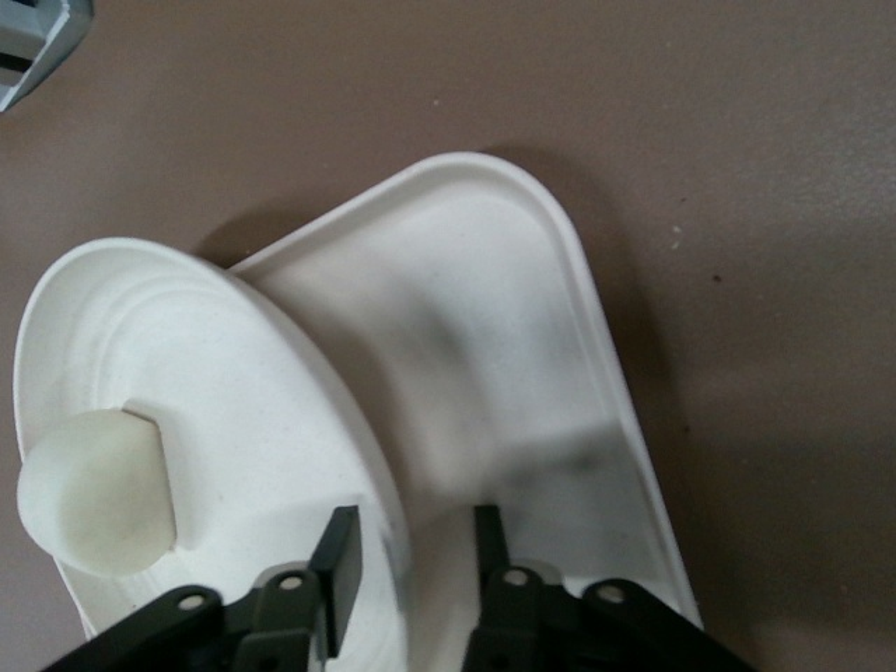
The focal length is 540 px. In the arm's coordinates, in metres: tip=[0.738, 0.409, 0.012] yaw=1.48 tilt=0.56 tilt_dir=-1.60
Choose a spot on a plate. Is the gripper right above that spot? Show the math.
Plate: at (137, 328)
Going straight down, the gripper lands at: (424, 528)
Offset right in the image ≈ -0.115 m
Offset up in the image ≈ 0.058 m
Image right, in the arm's axes = (cos(yaw), sin(yaw)) = (cos(1.48), sin(1.48)) = (0.091, 0.996)
Image up, in the arm's axes = (-sin(yaw), cos(yaw)) = (-0.996, 0.091)
Move = offset right × image right + offset up × image up = -0.115 × (0.091, 0.996) + 0.058 × (-0.996, 0.091) = (-0.068, -0.109) m
Goal = tip + move = (0.738, 0.409) + (-0.068, -0.109) = (0.670, 0.300) m
Distance to move = √((-0.068)² + (-0.109)²) = 0.128 m
Lined up (within 0.02 m)? 0.128 ≥ 0.02, so no
